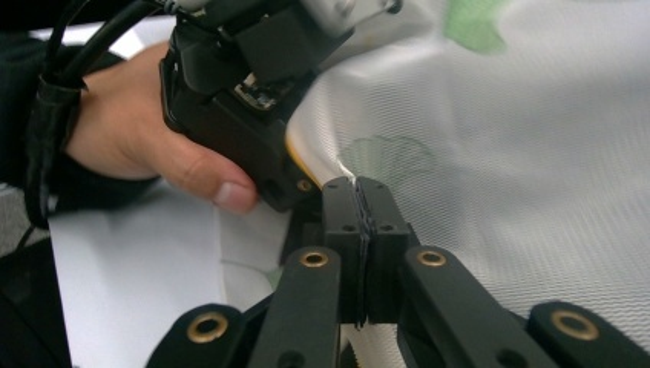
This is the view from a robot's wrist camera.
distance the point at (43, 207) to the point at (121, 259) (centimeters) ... 5.9
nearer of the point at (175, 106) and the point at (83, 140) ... point at (175, 106)
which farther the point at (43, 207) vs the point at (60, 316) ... point at (60, 316)
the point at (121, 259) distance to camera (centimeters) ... 21.5
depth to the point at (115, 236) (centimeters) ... 22.6
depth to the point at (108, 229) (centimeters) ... 22.9
